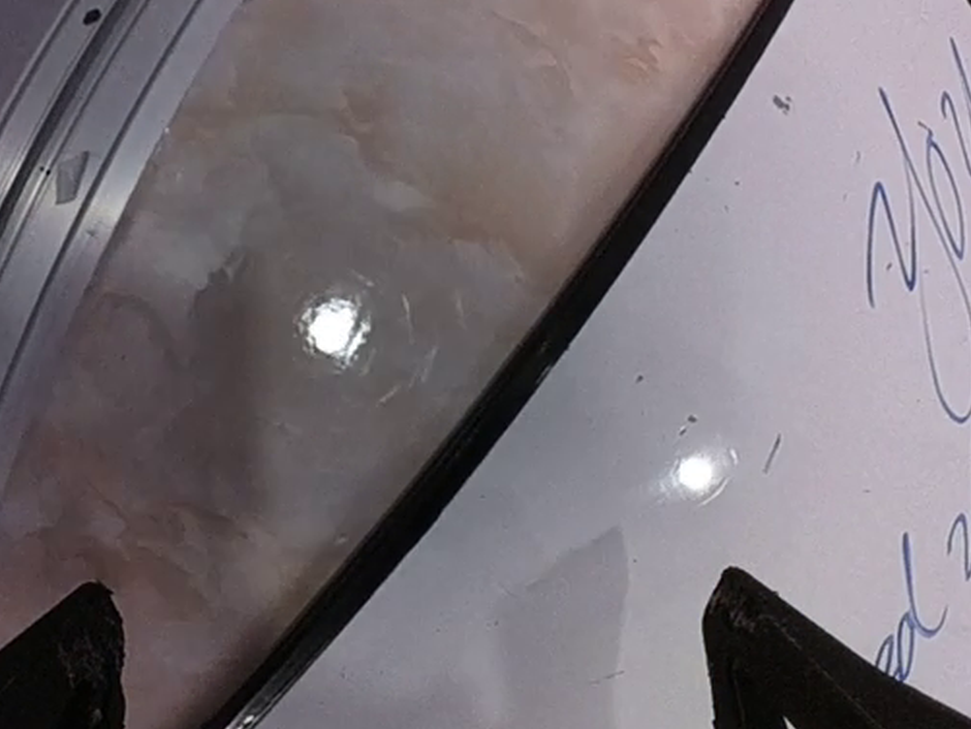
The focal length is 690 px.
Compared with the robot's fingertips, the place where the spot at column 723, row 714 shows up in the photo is lower.
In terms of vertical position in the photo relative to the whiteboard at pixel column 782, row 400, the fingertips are further down.
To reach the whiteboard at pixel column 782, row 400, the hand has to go right.
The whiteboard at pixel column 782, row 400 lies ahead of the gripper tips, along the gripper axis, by 0.046m.
